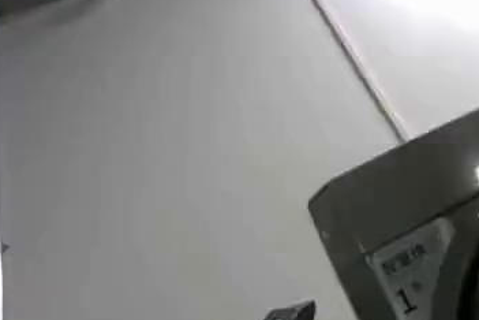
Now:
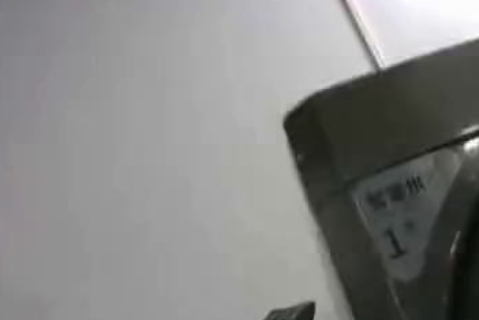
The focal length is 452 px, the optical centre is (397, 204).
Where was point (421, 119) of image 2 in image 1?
[420, 194]
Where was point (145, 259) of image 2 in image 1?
[197, 314]
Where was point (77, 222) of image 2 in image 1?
[136, 285]
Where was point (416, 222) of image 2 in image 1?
[422, 283]
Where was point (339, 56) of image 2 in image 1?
[353, 111]
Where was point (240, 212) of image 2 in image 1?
[277, 264]
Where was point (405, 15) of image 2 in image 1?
[411, 66]
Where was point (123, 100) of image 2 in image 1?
[167, 171]
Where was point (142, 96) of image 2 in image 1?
[183, 166]
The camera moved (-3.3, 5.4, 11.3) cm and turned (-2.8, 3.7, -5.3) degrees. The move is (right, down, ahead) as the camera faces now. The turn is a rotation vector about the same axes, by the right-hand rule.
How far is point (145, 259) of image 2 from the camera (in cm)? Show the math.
In image 1: (197, 314)
Lens distortion: small
With the camera's turn undone = (197, 314) rotated by (2.8, -3.7, 5.3) degrees = (155, 273)
Shift in y = 273 - 259 = 14 px
Pixels from centre = 273 - 204 = 69 px
Depth = (focal length * move down - pixels from centre * move ahead) / shift = (452 * 5.4 - 69 * 11.3) / 14 = (2440.8 - 779.7) / 14 = 1661.1 / 14 = 118.6 cm
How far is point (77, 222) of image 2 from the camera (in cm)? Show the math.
In image 1: (136, 285)
Lens distortion: small
With the camera's turn undone = (136, 285) rotated by (2.8, -3.7, 5.3) degrees = (92, 239)
Shift in y = 239 - 222 = 17 px
Pixels from centre = 239 - 204 = 35 px
Depth = (focal length * move down - pixels from centre * move ahead) / shift = (452 * 5.4 - 35 * 11.3) / 17 = (2440.8 - 395.5) / 17 = 2045.3 / 17 = 120.3 cm
